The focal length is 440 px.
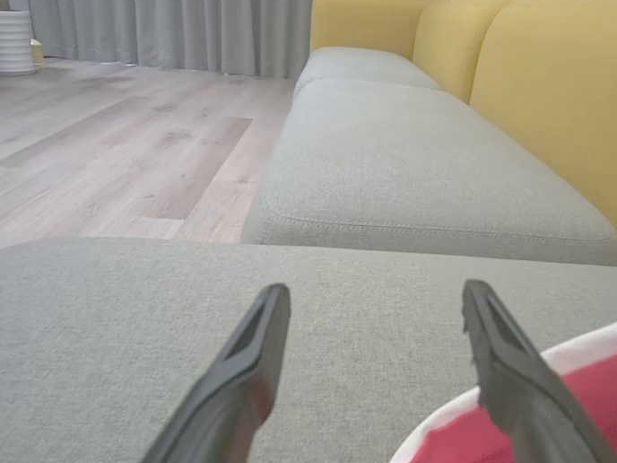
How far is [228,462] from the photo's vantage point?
0.225 feet

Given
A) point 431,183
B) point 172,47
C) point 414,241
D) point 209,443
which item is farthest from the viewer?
point 172,47

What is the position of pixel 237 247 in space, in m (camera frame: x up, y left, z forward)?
(-0.016, 0.070, 0.454)

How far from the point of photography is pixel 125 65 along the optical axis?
12.002ft

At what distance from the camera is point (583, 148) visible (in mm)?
788

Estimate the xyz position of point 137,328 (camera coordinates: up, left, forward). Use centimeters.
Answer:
(-6.8, 11.7, 31.7)

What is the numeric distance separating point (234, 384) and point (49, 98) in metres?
2.894

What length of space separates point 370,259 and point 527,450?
0.360 m

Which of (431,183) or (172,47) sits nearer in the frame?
(431,183)

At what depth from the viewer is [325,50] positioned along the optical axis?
8.125ft

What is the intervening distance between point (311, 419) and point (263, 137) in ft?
6.465

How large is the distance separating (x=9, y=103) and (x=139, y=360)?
2570 millimetres

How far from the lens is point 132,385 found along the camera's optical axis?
0.267 metres

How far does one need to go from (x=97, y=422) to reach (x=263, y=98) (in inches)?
113.27

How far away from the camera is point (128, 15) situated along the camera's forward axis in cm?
355.0

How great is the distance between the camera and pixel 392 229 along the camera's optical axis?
57.8cm

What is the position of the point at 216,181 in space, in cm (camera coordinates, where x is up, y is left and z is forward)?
(17.1, 31.4, 160.2)

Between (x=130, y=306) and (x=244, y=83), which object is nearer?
(x=130, y=306)

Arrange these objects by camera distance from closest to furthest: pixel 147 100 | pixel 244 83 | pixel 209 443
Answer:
pixel 209 443
pixel 147 100
pixel 244 83

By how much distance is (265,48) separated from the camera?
11.844 ft

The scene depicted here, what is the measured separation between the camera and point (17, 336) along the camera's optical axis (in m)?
0.312

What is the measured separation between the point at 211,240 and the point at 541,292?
3.185 ft

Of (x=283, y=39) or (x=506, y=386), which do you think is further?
(x=283, y=39)
